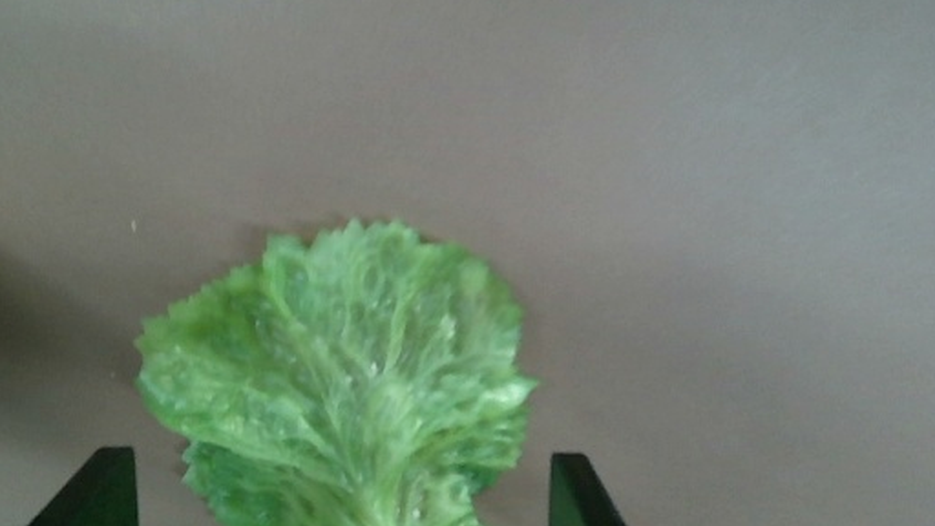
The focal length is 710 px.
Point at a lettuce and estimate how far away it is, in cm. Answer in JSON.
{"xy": [344, 389], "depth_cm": 20.6}
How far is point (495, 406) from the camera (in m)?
0.210
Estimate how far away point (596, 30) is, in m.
0.207
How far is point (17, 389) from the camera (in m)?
0.223
